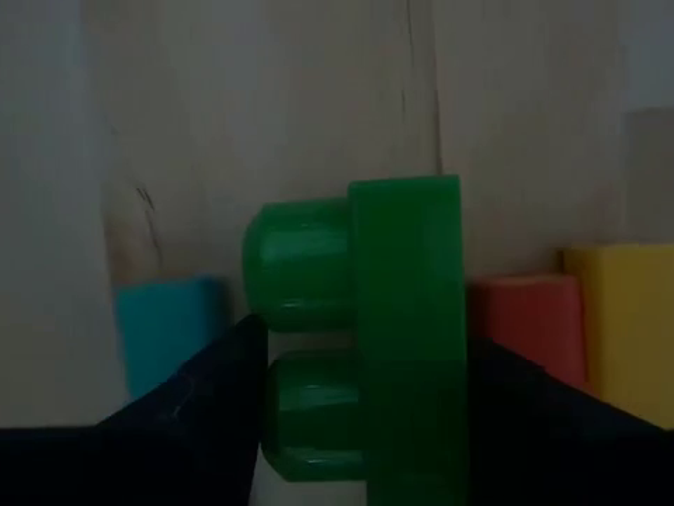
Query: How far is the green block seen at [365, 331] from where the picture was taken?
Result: 8.3 centimetres.
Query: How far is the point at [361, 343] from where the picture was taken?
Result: 8.3 centimetres.
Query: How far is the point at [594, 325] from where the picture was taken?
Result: 11.2 centimetres.
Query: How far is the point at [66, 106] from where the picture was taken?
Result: 12.1 centimetres.
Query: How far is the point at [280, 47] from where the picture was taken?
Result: 12.0 centimetres.
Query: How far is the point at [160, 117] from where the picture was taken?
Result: 12.1 centimetres.
